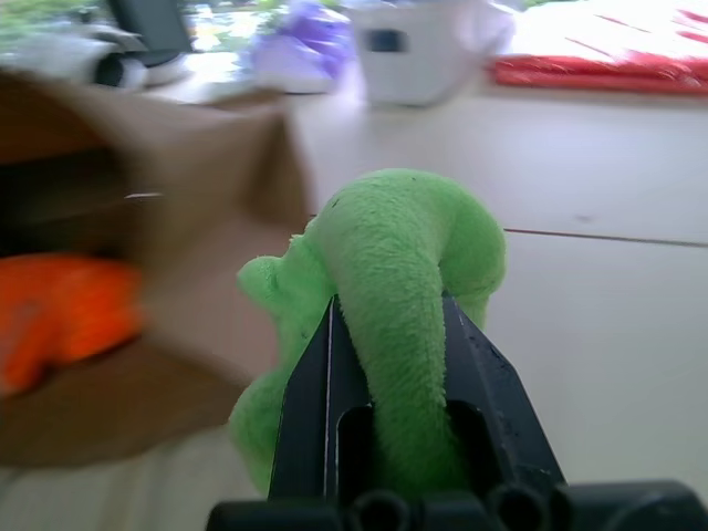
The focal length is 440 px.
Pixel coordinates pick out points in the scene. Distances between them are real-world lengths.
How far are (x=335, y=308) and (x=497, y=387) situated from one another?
0.097 ft

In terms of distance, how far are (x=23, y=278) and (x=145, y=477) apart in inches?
4.57

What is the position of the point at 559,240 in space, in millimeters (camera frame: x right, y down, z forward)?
(120, -14, 248)

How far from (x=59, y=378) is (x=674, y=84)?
1.581ft

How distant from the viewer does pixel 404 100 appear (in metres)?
0.41

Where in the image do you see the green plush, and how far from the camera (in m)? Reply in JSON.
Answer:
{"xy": [393, 289], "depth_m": 0.069}

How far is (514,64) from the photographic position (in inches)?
16.29

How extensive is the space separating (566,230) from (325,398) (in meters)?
0.23

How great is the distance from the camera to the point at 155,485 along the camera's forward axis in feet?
0.59

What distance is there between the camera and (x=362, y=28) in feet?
1.27

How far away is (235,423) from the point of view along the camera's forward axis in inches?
4.04

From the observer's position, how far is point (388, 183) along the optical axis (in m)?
0.09

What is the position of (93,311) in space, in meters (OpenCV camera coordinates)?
(-0.126, 0.023, 0.214)

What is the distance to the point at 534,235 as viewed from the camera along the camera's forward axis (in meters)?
0.25

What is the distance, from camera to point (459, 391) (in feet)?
0.20

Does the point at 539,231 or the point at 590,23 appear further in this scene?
the point at 590,23

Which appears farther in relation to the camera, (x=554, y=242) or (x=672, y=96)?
(x=672, y=96)
